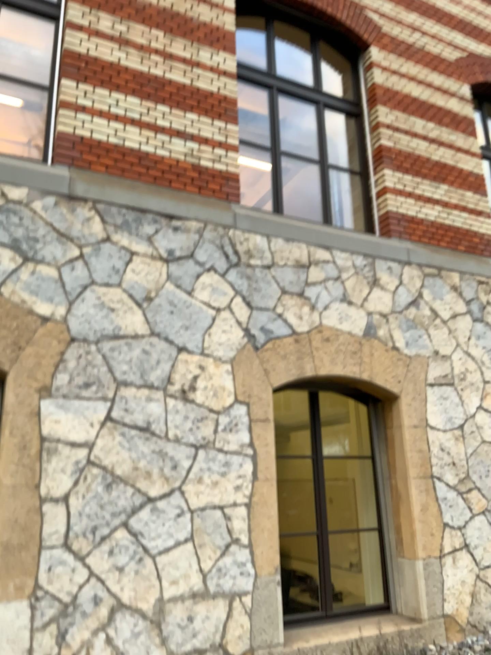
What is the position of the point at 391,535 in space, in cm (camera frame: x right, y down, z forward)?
(130, 189, 483)

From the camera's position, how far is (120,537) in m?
3.57

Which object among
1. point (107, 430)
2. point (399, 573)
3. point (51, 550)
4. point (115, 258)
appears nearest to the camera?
point (51, 550)

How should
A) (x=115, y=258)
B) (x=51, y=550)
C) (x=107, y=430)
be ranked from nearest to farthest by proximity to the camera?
(x=51, y=550) < (x=107, y=430) < (x=115, y=258)

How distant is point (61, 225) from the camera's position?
12.9 feet

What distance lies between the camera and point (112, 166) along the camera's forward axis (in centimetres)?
438

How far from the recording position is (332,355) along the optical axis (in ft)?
15.5

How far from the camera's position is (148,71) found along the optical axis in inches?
188

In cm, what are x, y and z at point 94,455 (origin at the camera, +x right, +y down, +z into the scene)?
(-99, 89, 362)

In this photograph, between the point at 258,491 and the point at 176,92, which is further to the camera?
the point at 176,92

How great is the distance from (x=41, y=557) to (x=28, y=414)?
0.87m

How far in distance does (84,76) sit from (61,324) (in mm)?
2182

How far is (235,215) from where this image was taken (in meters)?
4.69

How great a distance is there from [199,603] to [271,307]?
7.47ft

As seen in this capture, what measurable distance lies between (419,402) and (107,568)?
298cm

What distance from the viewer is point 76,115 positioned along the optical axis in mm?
4438

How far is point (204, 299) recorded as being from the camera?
432cm

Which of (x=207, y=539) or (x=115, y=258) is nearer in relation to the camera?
(x=207, y=539)

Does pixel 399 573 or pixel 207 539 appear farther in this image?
pixel 399 573

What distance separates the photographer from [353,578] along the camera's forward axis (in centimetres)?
477

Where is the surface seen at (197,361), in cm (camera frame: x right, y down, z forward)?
(-36, 31, 416)

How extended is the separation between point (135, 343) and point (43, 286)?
742mm

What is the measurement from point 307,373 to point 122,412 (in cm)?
158
